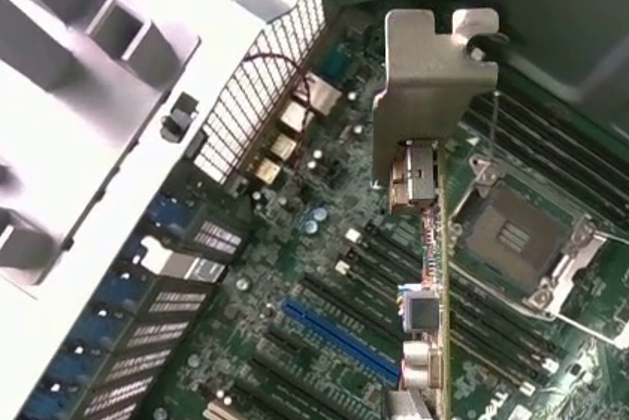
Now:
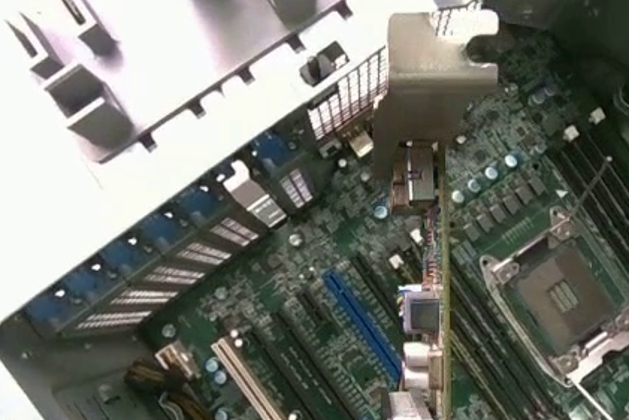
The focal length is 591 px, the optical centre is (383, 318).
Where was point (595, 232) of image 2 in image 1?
[519, 165]
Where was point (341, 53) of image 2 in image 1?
[194, 101]
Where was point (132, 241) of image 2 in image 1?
[78, 351]
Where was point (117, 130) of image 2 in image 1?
[39, 248]
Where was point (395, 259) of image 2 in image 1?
[340, 265]
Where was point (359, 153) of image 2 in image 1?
[268, 180]
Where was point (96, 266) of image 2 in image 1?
[55, 387]
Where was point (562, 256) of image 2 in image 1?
[497, 199]
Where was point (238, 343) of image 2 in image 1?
[227, 401]
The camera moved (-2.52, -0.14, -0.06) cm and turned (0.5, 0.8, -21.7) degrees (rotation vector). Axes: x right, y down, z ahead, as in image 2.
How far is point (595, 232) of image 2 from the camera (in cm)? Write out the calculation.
In image 1: (519, 165)
Lens distortion: small
Without the rotation = (519, 165) rotated by (-0.5, -0.8, 21.7) degrees = (556, 230)
Parallax in x = 556 − 595 = -39 px
Pixels from centre = 556 − 383 = 173 px
Depth = (focal length × move right − pixels from centre × move ahead) ÷ parallax = (591 × (-2.52) − 173 × (-0.06)) ÷ (-39) = (-1489.32 − (-10.38)) ÷ (-39) = -1478.94 ÷ (-39) = 37.9 cm
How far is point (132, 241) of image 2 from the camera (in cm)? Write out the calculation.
In image 1: (78, 351)
Lens distortion: small
Without the rotation = (78, 351) rotated by (-0.5, -0.8, 21.7) degrees = (76, 239)
Parallax in x = 76 − 132 = -56 px
Pixels from centre = 76 − 383 = -307 px
Depth = (focal length × move right − pixels from centre × move ahead) ÷ parallax = (591 × (-2.52) − (-307) × (-0.06)) ÷ (-56) = (-1489.32 − 18.42) ÷ (-56) = -1507.74 ÷ (-56) = 26.9 cm
